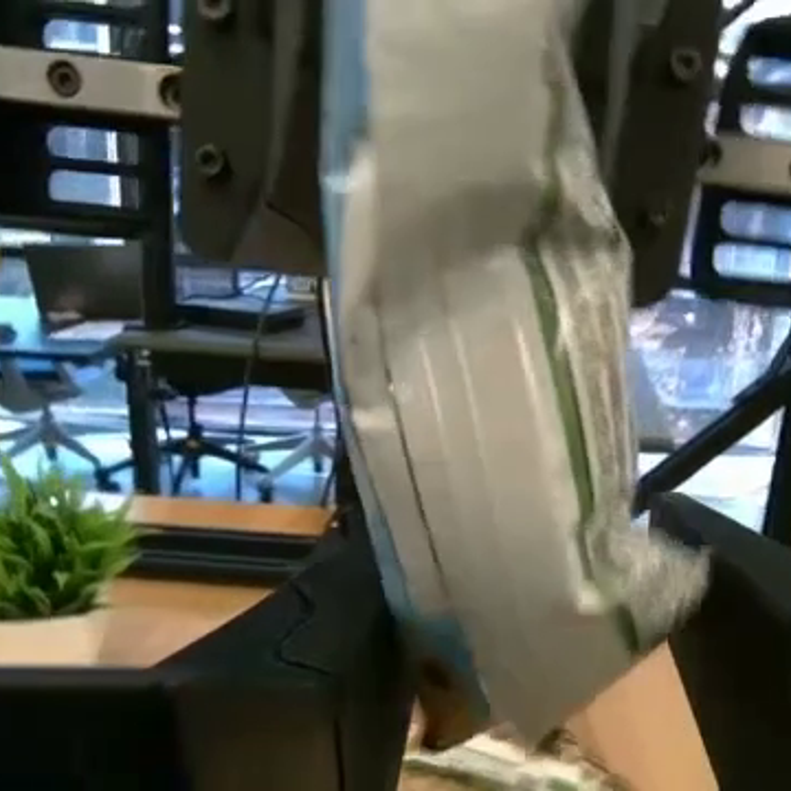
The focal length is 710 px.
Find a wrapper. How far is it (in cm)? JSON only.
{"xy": [539, 592], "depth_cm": 6.7}
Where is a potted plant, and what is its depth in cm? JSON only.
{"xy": [42, 550], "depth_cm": 46.6}
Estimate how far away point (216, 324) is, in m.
1.077
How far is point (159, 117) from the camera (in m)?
0.142
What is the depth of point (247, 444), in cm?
300.3
